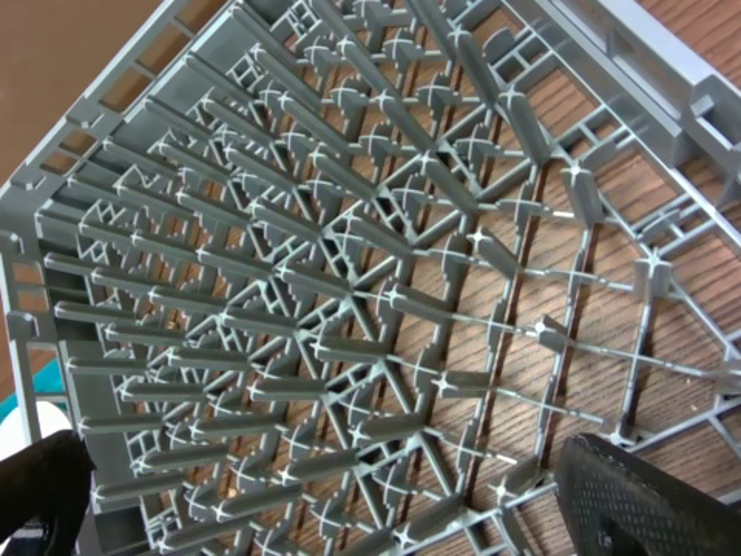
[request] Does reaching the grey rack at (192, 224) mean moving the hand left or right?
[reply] Left for the grey rack at (192, 224).
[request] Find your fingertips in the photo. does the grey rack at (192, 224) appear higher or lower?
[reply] The grey rack at (192, 224) is higher in the photo.
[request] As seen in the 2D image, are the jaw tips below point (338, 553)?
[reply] No.
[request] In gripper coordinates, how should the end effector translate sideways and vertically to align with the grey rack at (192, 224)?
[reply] Shift 12.4 centimetres left and 7.9 centimetres down.
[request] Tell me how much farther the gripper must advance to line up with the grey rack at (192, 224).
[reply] Around 37.0 centimetres to go.
